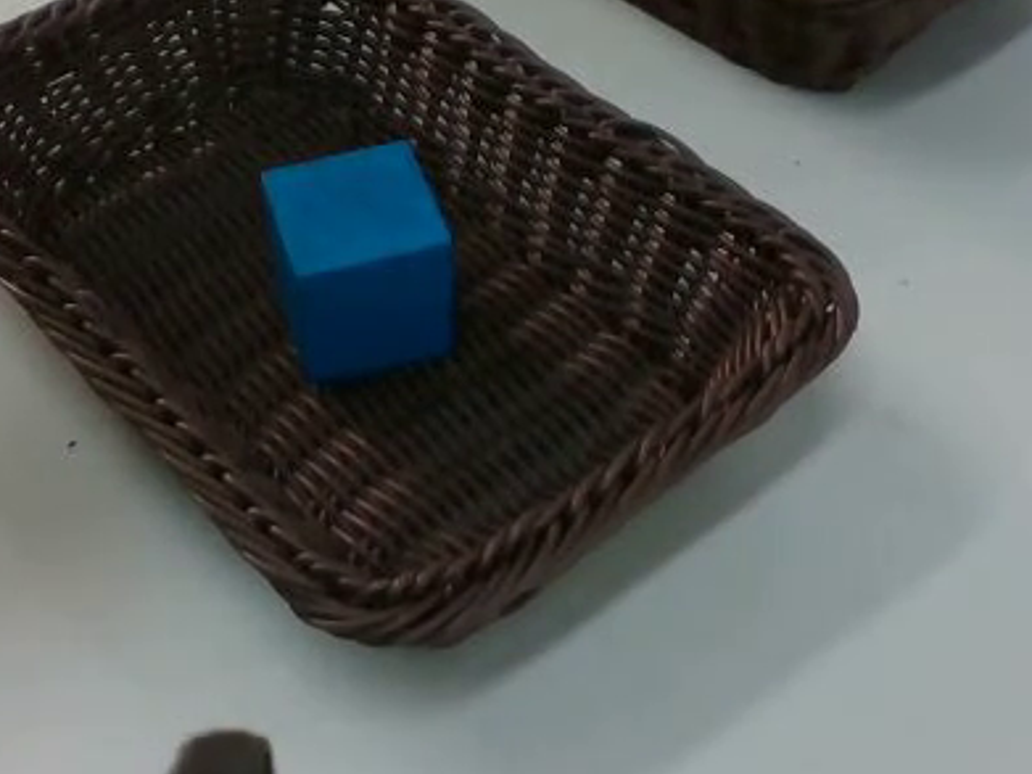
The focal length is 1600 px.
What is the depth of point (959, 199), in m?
0.570
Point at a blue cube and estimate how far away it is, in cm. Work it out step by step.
Position in the image: (362, 236)
Edges: (341, 153), (387, 368)
Apparent size = √((387 − 341)² + (368 − 153)²) = 220 px
Real size ≈ 6.9 cm
Depth = focal length × real size ÷ apparent size = 1600 × 6.9 ÷ 220 = 50.2 cm
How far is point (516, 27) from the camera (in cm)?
65.2
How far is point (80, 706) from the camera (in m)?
0.450
